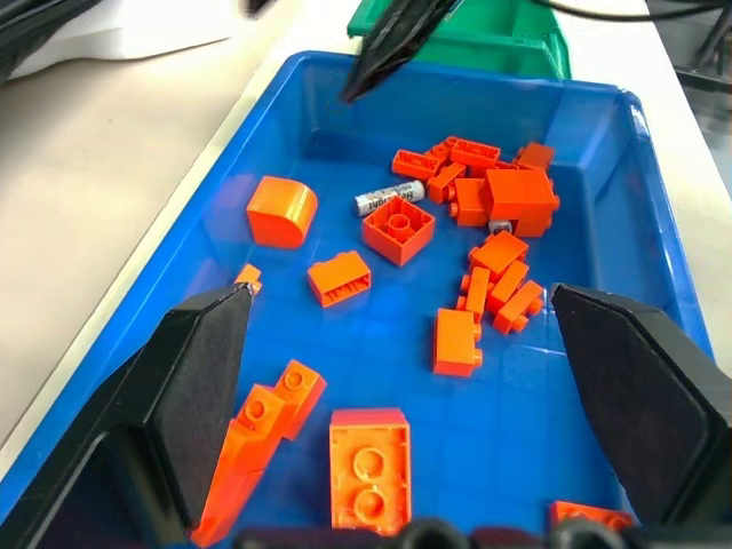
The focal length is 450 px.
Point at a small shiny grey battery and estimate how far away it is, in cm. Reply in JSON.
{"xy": [410, 191], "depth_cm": 28.1}
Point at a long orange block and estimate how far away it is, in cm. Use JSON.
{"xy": [341, 277], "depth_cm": 24.0}
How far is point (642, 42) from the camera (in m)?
0.450
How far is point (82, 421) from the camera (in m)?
0.060
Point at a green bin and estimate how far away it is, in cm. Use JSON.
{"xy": [527, 45], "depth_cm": 29.0}
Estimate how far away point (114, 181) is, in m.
0.311
